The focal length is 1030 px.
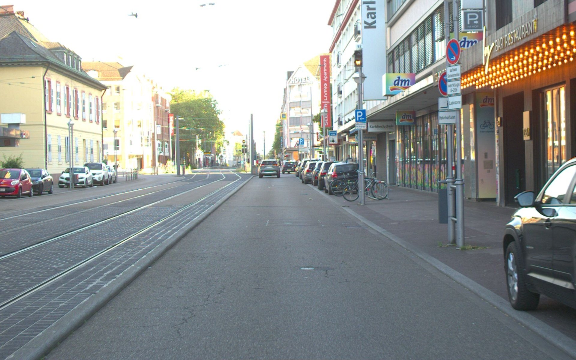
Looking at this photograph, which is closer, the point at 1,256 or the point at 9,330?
the point at 9,330

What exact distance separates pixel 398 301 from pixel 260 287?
6.20ft

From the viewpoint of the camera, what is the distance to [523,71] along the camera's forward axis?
2437 centimetres

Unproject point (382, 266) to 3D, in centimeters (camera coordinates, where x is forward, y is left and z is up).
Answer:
(1462, -138, -127)

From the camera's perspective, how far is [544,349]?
838 centimetres

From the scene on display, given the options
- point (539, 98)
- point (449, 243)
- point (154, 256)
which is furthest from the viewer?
point (539, 98)

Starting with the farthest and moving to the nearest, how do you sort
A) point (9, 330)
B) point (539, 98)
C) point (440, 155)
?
point (440, 155), point (539, 98), point (9, 330)

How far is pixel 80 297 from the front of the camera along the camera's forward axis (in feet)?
35.3

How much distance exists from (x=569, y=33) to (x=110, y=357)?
1149cm

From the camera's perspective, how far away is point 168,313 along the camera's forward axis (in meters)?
10.2

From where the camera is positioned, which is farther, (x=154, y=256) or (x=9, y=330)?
(x=154, y=256)

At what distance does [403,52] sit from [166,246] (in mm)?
39764

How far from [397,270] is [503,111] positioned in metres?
19.3

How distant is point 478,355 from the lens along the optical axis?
8.04m

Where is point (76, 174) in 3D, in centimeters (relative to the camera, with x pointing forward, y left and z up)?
(6925, 1410, 16)

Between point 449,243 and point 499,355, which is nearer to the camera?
point 499,355

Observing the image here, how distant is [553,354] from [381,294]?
3574 millimetres

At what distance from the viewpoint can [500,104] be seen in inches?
1276

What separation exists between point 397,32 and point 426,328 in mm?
48144

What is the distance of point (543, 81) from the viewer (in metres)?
25.1

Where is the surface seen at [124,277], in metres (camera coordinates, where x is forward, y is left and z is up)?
(12.53, 1.97, -1.23)

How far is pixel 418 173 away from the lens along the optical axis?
47.8 m

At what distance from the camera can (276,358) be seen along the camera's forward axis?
7951mm
